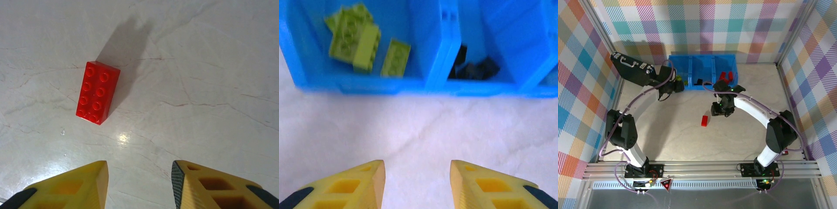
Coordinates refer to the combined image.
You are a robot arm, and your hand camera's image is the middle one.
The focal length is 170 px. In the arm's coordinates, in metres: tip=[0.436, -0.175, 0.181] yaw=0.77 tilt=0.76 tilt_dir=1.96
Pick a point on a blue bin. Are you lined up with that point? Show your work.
Blue bin: pixel (440, 56)
Going straight down, the gripper lands at: (379, 155)
Offset right in the picture ≈ 0.044 m
Offset up in the picture ≈ 0.101 m
Picture right, in the arm's axes = (cos(yaw), sin(yaw)) = (cos(0.77), sin(0.77)) = (0.718, 0.696)
Picture up, in the arm's axes = (-sin(yaw), cos(yaw)) = (-0.696, 0.718)
Move = offset right · picture right + offset up · picture up = 0.044 · (0.718, 0.696) + 0.101 · (-0.696, 0.718) = (-0.039, 0.103) m
Goal = tip + move = (0.436, -0.175) + (-0.039, 0.103) = (0.397, -0.072) m
Length of the move = √((-0.039)² + 0.103²) = 0.110 m
Lined up (within 0.02 m)? 0.110 ≥ 0.02, so no
